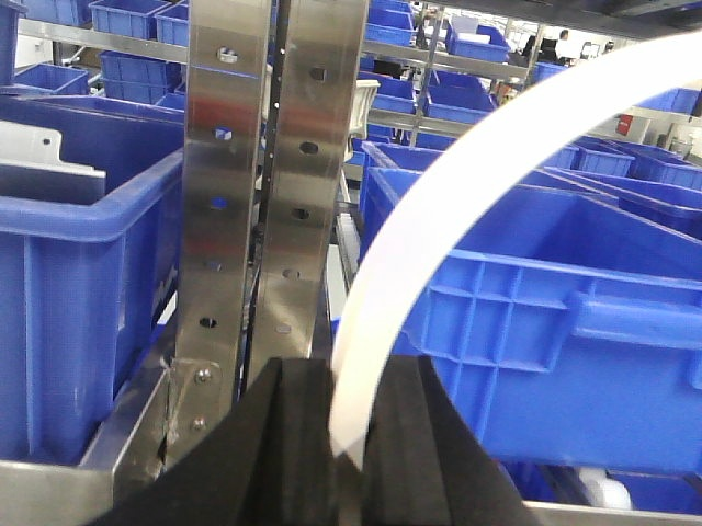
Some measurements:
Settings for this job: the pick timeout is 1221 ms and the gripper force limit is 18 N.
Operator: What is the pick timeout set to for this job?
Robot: The pick timeout is set to 1221 ms.
Operator: For this image, determine the depth of the bowed pipe at pixel (505, 132). Reply in plain English.
Robot: I'd estimate 9.6 cm.
Operator: distance camera the spot at (552, 444)
Reply in plain English.
Robot: The spot at (552, 444) sits about 40.7 cm away.
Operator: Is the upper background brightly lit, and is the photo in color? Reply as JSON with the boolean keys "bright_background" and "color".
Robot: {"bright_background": true, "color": true}
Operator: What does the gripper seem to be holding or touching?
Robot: It seems to be holding a curved white tube-like object between its dark fingers.
Operator: depth from camera for the spot at (554, 219)
Reply in plain English.
Robot: The depth is 78.3 cm.
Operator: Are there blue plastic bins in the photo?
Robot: Yes, there are.
